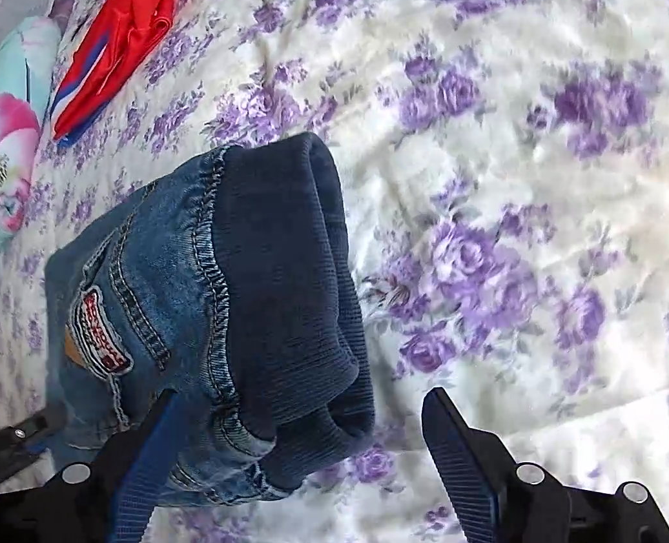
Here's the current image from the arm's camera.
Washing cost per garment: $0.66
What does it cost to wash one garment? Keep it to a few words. $0.66 per garment
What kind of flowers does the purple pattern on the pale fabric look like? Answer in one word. Roses
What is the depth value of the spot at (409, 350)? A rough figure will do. 15 centimetres
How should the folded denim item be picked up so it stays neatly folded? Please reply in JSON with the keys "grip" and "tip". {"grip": "pinch all the folded layers together", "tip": "lift slowly and keep it level so the folds don't come undone"}
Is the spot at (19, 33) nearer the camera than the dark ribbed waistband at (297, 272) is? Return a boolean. False
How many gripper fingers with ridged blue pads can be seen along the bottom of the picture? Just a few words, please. Two gripper fingers
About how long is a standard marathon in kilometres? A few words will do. About 42 kilometres
